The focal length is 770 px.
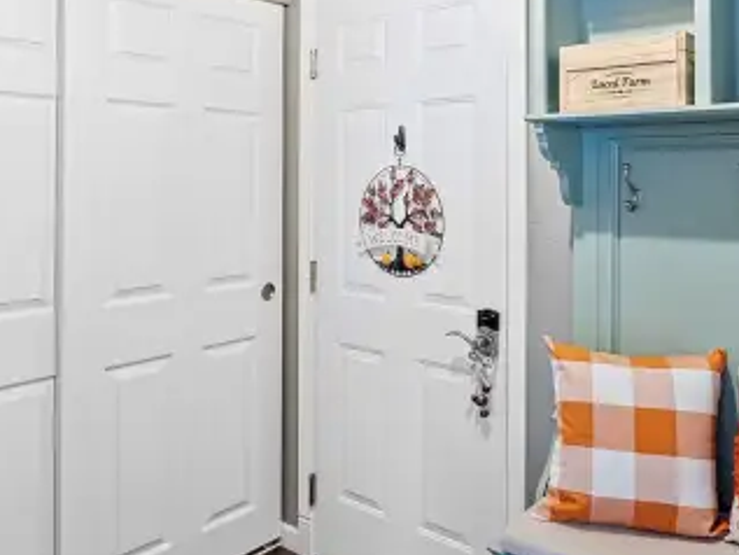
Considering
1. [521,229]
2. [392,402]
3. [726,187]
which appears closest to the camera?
[726,187]

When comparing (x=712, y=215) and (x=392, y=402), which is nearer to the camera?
(x=712, y=215)

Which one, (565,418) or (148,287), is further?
(148,287)

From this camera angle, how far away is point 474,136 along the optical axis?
2.29 m

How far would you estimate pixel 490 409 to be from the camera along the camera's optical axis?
2340mm

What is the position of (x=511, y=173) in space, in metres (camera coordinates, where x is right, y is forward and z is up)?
(0.42, 2.20, 0.30)

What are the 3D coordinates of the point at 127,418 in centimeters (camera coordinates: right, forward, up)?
(-74, 255, -43)

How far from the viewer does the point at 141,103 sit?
2.46 m

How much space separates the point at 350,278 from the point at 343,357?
28cm

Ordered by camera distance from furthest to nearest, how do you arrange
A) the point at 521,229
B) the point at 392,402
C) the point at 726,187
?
the point at 392,402
the point at 521,229
the point at 726,187

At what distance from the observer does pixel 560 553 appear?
1654mm

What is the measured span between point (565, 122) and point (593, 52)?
21 cm

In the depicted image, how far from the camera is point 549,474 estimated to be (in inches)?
75.7

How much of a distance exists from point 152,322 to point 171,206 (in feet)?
1.23

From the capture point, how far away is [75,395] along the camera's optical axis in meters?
2.42

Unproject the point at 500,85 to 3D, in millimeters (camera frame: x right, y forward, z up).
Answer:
(386, 2193, 567)

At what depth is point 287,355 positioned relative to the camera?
2.98 metres

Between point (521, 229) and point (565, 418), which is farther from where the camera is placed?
point (521, 229)

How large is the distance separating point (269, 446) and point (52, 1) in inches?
65.9

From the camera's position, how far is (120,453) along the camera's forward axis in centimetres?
255

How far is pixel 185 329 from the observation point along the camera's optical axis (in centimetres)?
266

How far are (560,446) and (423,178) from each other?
0.99 m

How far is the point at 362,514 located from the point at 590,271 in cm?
126
